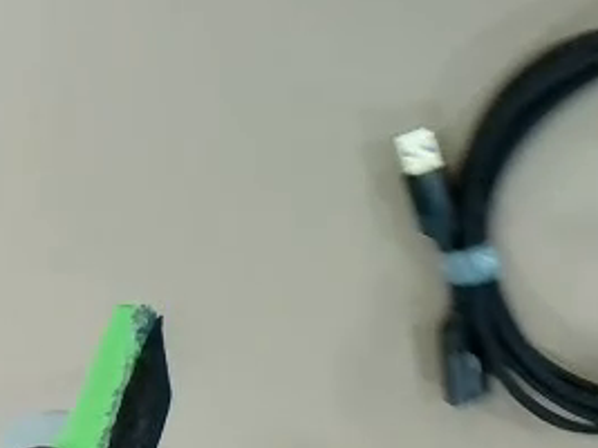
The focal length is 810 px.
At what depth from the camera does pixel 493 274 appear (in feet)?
0.867

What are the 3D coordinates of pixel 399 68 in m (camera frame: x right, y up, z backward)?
(0.034, 0.052, -0.269)

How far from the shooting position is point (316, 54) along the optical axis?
0.881 feet

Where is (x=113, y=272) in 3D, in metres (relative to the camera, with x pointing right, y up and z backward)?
(-0.067, -0.018, -0.286)

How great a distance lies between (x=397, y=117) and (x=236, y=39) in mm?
61

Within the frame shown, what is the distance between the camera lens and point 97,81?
0.271m

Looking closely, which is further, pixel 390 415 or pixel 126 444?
pixel 390 415

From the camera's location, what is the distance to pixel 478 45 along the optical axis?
0.267 m

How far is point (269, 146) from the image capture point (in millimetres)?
276

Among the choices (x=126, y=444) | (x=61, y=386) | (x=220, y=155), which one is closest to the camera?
(x=126, y=444)

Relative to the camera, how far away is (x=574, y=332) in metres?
0.290

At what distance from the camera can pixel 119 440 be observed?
0.373ft

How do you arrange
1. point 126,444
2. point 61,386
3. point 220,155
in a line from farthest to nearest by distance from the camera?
point 61,386, point 220,155, point 126,444

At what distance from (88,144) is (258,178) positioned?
0.200 feet

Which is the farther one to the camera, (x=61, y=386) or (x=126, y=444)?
(x=61, y=386)

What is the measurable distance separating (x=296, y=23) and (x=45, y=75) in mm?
90

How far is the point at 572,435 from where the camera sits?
0.300 m

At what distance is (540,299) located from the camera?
28.7 cm

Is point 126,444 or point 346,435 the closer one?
point 126,444

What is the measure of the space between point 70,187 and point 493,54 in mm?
155

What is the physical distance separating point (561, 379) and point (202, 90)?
163 millimetres

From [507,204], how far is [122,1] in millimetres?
152

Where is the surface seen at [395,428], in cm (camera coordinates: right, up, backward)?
(3.5, -7.8, -29.9)
